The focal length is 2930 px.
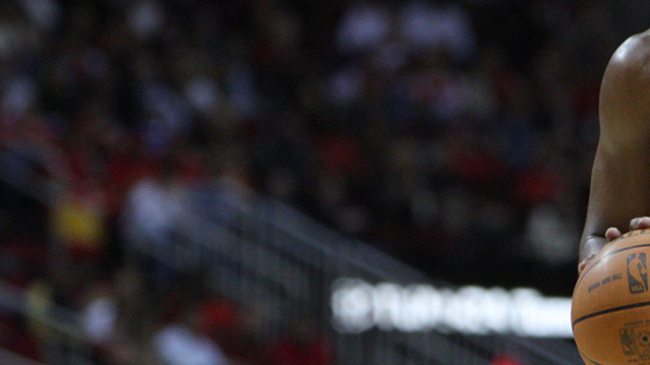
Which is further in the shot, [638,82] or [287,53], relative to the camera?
[287,53]

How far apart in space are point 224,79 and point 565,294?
5.72 metres

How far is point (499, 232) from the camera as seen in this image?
27.1 metres

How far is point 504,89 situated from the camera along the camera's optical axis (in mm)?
32720

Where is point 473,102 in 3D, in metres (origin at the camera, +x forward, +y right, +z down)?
(31.55, 1.60, -0.87)

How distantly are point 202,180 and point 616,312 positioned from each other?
64.1 feet

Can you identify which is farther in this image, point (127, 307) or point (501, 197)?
point (501, 197)

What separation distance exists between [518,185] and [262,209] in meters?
3.67

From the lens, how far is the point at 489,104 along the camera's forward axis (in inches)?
1249

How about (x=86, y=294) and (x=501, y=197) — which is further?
(x=501, y=197)

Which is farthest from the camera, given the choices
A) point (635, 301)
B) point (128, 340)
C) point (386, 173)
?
point (386, 173)

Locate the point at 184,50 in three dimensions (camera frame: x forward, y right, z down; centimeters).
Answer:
(3000, -143, -135)

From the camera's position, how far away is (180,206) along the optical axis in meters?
25.9

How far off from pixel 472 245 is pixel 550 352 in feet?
4.40

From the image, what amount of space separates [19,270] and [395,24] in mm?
10867

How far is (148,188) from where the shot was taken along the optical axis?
25804mm

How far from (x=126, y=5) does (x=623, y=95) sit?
23122 millimetres

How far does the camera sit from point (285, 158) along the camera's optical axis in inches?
1087

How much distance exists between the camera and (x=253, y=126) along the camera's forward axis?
1157 inches

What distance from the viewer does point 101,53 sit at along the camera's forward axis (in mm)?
28865

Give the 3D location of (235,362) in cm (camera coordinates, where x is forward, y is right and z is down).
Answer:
(2479, -75, 152)

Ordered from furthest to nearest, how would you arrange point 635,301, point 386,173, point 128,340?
point 386,173 > point 128,340 > point 635,301

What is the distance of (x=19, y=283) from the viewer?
23.7 meters
